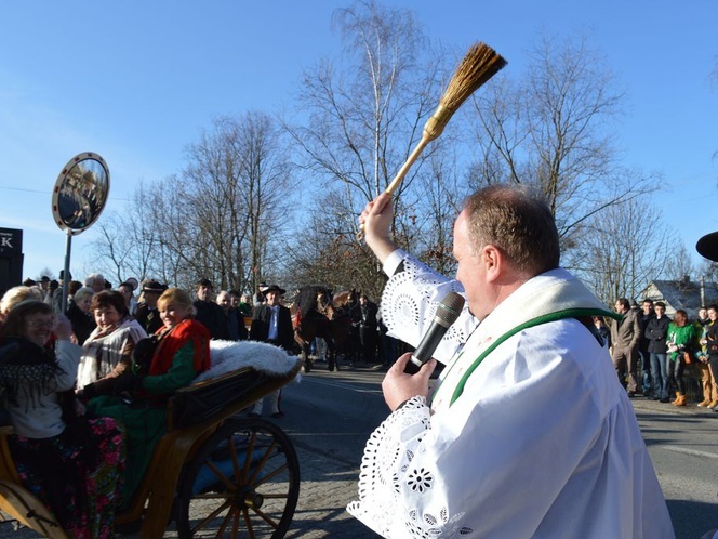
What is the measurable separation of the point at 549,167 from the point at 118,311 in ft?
61.5

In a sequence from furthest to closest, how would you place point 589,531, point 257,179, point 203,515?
point 257,179 > point 203,515 > point 589,531

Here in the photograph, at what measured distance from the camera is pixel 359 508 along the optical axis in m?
1.48

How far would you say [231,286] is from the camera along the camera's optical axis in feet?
110

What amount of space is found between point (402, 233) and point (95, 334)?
15.8m

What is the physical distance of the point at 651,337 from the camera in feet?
40.2

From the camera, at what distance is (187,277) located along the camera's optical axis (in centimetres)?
3447

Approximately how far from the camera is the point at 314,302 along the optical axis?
14.9 metres

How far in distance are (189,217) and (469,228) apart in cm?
3376

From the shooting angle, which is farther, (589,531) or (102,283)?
(102,283)

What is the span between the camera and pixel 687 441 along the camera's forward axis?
825 centimetres

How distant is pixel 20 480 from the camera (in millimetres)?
3442

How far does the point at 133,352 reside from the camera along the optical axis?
4.71m

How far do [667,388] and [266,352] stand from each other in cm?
1010

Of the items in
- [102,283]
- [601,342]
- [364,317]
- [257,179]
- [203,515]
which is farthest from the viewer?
[257,179]

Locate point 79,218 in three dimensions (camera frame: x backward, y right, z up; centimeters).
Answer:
(-557, -238, 44)

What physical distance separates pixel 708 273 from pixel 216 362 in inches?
1036

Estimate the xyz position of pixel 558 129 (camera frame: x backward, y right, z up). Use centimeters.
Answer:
(-2144, 658, 462)

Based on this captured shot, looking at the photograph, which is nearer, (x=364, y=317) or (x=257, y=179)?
(x=364, y=317)

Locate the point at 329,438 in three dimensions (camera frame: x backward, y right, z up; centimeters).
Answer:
(-779, -35, -202)

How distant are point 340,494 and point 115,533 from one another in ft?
6.76

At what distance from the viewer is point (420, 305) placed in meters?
2.50

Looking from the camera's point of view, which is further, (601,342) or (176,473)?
(176,473)
